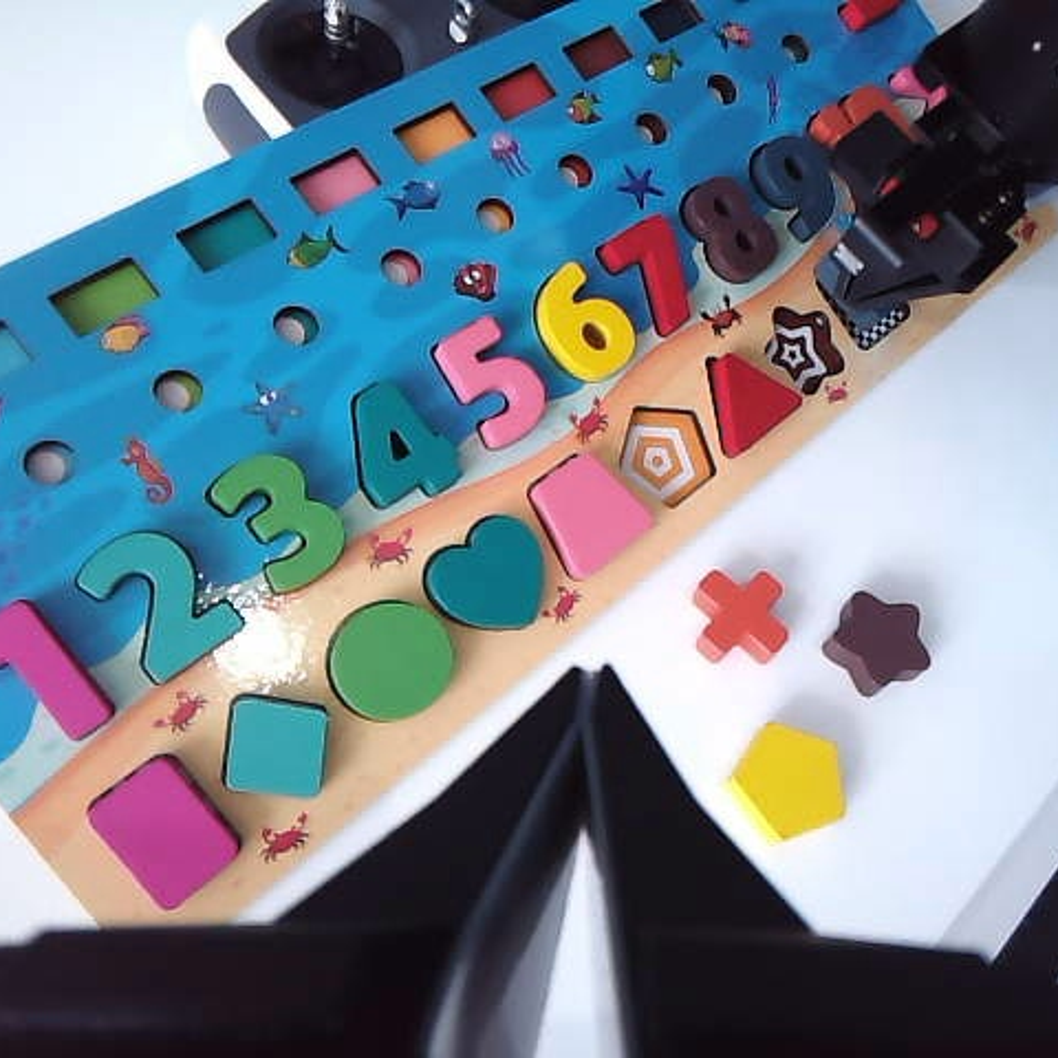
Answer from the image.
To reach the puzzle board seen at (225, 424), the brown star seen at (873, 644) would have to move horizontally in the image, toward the left.
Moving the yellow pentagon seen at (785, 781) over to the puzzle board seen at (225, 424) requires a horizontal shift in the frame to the left.
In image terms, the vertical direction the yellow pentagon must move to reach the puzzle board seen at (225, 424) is up.
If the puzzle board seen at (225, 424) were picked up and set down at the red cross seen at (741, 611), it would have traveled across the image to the right.
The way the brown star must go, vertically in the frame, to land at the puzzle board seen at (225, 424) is up.
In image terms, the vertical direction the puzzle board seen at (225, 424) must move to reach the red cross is down.
